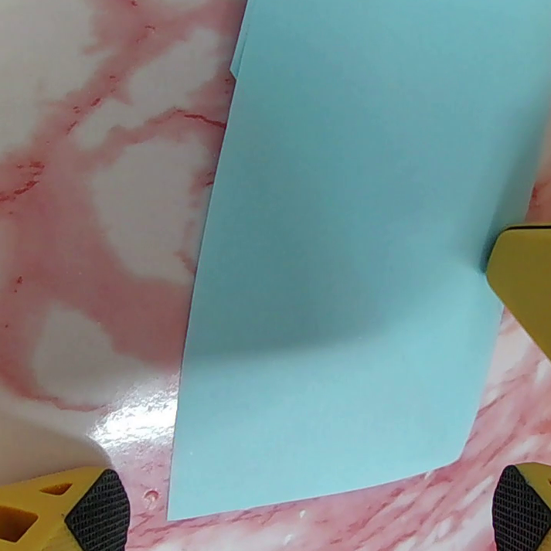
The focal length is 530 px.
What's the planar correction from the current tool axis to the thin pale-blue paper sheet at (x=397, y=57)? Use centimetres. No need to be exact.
Move 3 cm right and 7 cm up.
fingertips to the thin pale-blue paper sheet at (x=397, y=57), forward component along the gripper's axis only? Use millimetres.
Looks like 52 mm.
